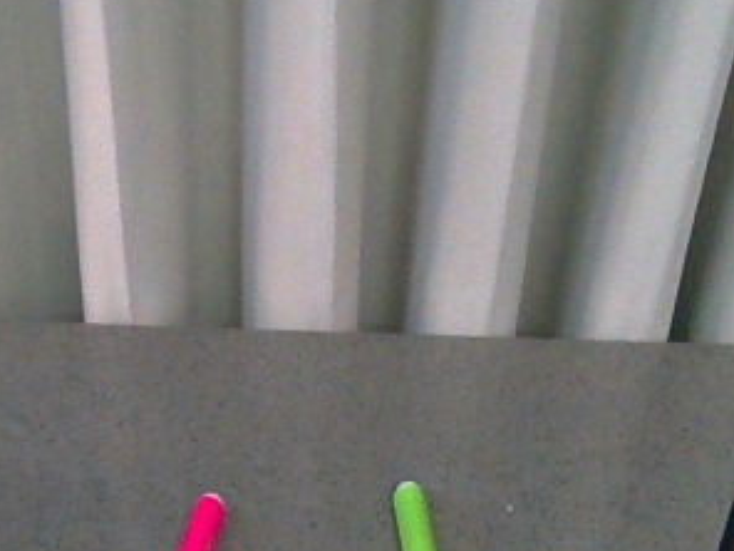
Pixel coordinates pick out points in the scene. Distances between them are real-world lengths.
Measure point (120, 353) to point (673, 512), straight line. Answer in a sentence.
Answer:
The segment joining point (120, 353) and point (673, 512) has a length of 33.1 centimeters.
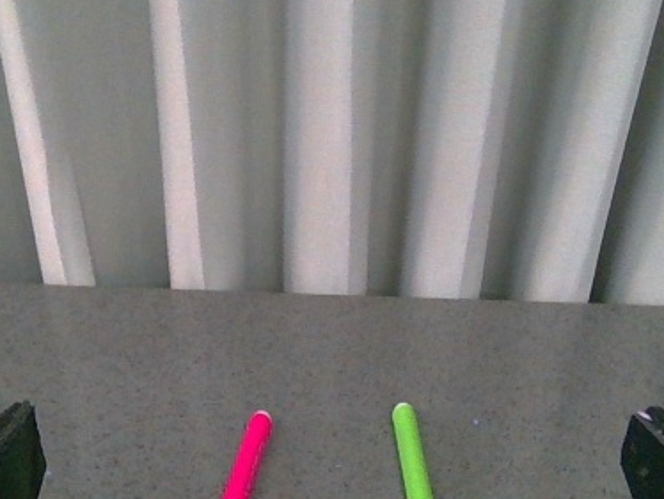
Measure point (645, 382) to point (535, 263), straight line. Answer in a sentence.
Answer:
The segment joining point (645, 382) and point (535, 263) has a length of 14.4 centimeters.
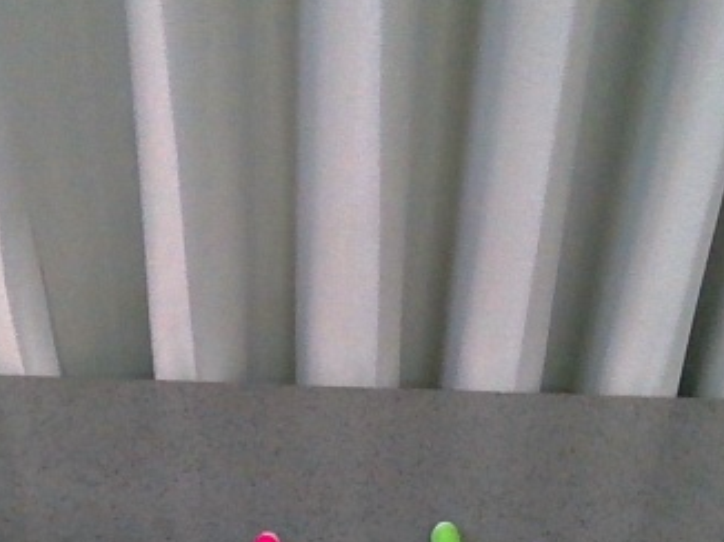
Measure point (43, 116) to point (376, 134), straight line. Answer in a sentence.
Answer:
The segment joining point (43, 116) and point (376, 134) has a length of 22.4 centimeters.
